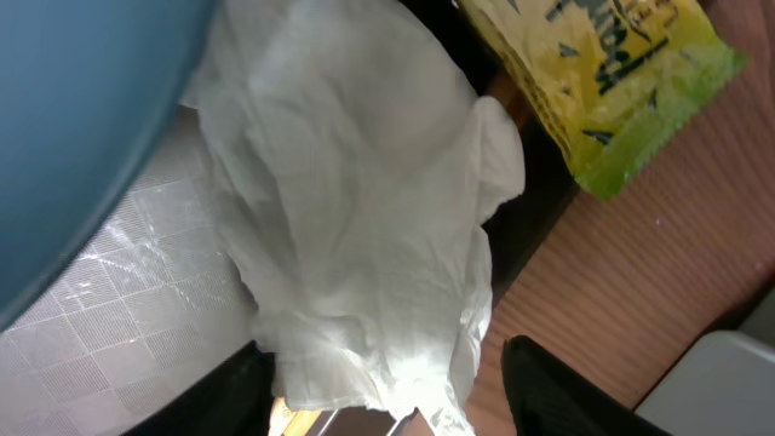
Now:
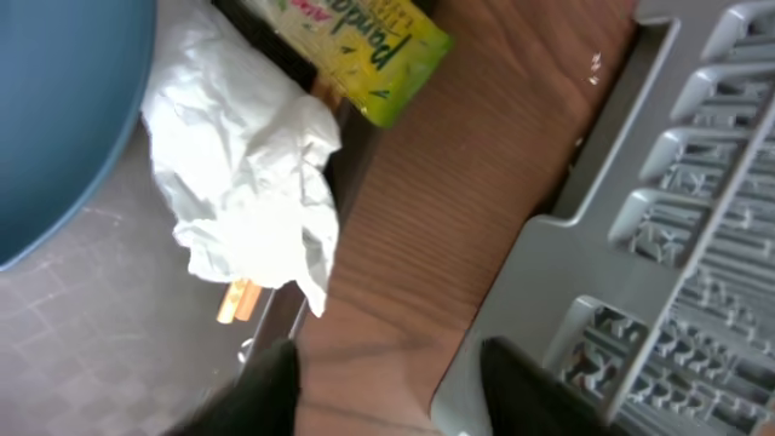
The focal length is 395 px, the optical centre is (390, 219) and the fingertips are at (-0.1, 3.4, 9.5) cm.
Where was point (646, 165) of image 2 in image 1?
out of view
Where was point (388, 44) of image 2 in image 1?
[627, 50]
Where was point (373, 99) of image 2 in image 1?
[586, 144]
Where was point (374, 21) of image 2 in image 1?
[614, 6]
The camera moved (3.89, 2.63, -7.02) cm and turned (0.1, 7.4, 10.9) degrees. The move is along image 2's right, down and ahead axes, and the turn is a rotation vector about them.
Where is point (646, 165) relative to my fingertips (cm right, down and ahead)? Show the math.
In image 1: out of view, so can't triangulate
Estimated depth ≈ 22.6 cm
Right of the camera ≈ 14.8 cm
Down from the camera ≈ -3.1 cm
Offset = (right, down, depth) - fingertips = (14.8, -3.1, 22.6) - (-0.1, 3.4, 9.5) = (14.9, -6.5, 13.1) cm
Would closing now pinch that exact spot? no
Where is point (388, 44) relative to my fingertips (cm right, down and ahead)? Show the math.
In image 1: (627, 50)
Lens distortion: small
Without the rotation = (627, 50) rotated by (-0.1, -7.4, -10.9) degrees = (529, 26)
Parallax in x = 529 - 388 = 141 px
Pixels from centre = 529 - 390 = 139 px
Depth = (focal length × move right - pixels from centre × move ahead) / parallax = (395 × 3.89 - 139 × (-7.02)) / 141 = (1536.55 - (-975.78)) / 141 = 2512.33 / 141 = 17.8 cm
Right of the camera = (x - centre x) × depth / focal length = (388 - 390) × 17.8 / 395 = -0.1 cm
Down from the camera = (y - centre y) × depth / focal length = (44 - 219) × 17.8 / 395 = -7.9 cm
Offset = (right, down, depth) - fingertips = (-0.1, -7.9, 17.8) - (-0.1, 3.4, 9.5) = (0.0, -11.3, 8.3) cm
Would closing now pinch that exact spot? no
